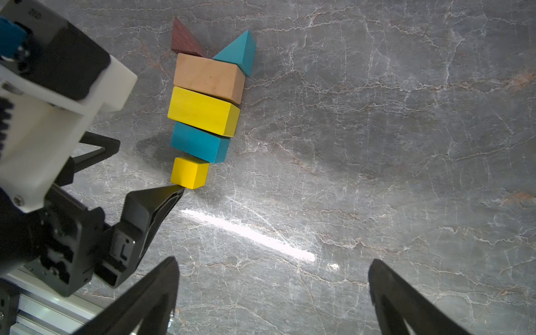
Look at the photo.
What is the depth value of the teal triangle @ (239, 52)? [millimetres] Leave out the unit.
173
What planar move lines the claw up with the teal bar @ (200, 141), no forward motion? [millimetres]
72 to the left, 22 up
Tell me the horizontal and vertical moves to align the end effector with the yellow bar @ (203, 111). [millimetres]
66 to the left, 48 up
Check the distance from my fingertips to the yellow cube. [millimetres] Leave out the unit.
130
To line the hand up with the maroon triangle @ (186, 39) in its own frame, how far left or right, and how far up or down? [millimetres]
83 to the left, 106 up
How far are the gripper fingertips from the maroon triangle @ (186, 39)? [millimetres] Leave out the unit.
199
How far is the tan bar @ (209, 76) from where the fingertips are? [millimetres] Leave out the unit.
162
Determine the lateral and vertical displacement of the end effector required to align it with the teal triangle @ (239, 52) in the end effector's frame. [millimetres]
31 to the left, 95 up
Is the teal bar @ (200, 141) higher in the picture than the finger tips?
yes
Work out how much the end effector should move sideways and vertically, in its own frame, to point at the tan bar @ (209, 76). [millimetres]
60 to the left, 76 up
